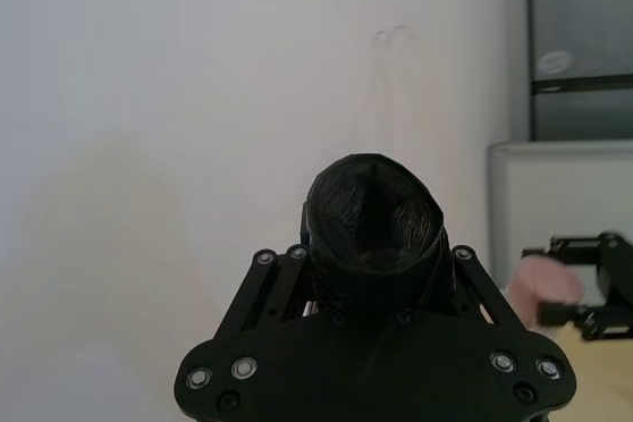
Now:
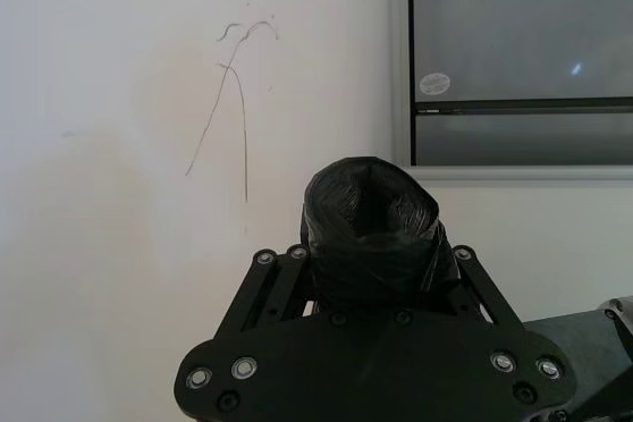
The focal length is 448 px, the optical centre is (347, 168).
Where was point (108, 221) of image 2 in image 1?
[307, 182]
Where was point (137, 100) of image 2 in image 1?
[322, 100]
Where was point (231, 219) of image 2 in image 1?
hidden
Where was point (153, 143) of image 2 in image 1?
[331, 129]
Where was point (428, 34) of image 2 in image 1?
[546, 12]
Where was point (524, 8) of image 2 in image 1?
out of view
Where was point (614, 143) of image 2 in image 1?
out of view
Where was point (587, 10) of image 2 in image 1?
out of view
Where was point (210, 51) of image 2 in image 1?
[363, 60]
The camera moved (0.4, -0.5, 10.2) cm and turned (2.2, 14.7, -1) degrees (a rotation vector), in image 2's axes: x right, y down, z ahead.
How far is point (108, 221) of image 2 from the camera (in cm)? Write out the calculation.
Match in image 1: (307, 182)
Lens distortion: small
With the camera's turn undone = (307, 182) rotated by (-2.2, -14.7, 1) degrees = (185, 199)
Disparity in x = 185 - 108 = 77 px
Pixels from centre = 185 - 347 = -162 px
Depth = (focal length · move right - pixels from centre · move ahead) / disparity = (448 · 0.4 - (-162) · 10.2) / 77 = (179.2 - (-1652.4)) / 77 = 1831.6 / 77 = 23.8 cm
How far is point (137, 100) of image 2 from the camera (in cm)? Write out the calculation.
Match in image 1: (322, 100)
Lens distortion: small
With the camera's turn undone = (322, 100) rotated by (-2.2, -14.7, 1) degrees = (204, 113)
Disparity in x = 204 - 137 = 67 px
Pixels from centre = 204 - 347 = -143 px
Depth = (focal length · move right - pixels from centre · move ahead) / disparity = (448 · 0.4 - (-143) · 10.2) / 67 = (179.2 - (-1458.6)) / 67 = 1637.8 / 67 = 24.4 cm
